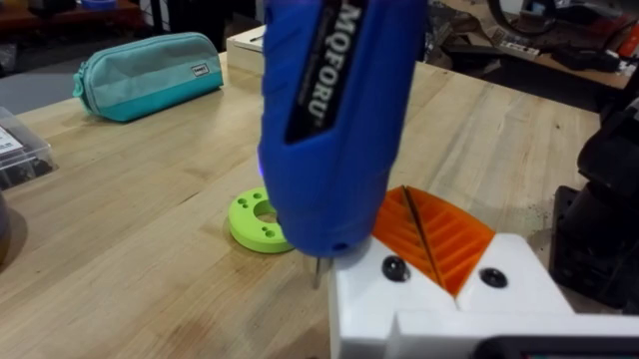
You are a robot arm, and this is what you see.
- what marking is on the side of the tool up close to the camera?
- White MOFORU lettering on a black label
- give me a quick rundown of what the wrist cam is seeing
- A wooden workbench with a blue tool in the foreground, above a white and orange gripper at the lower right. A green ring with holes and a zippered pouch sit on the bench, with part of a clear plastic box at the left edge. The background is darker and cluttered.
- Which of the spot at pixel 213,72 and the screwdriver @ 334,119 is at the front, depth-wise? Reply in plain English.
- The screwdriver @ 334,119 is closest.
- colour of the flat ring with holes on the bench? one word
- Green
